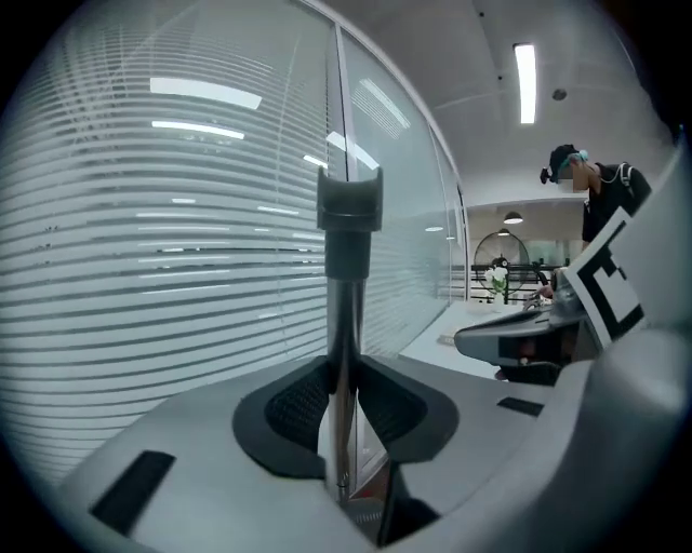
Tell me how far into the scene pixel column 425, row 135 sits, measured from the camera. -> The depth is 921 mm.
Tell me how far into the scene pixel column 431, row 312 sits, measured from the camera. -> The depth is 764 mm.
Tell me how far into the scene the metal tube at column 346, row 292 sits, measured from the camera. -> The depth is 76 mm.
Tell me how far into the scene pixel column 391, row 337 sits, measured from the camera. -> The depth is 493 mm.
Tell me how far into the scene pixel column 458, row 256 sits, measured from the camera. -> The depth is 1399 mm.
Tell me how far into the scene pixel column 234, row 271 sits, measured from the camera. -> The depth is 214 mm.
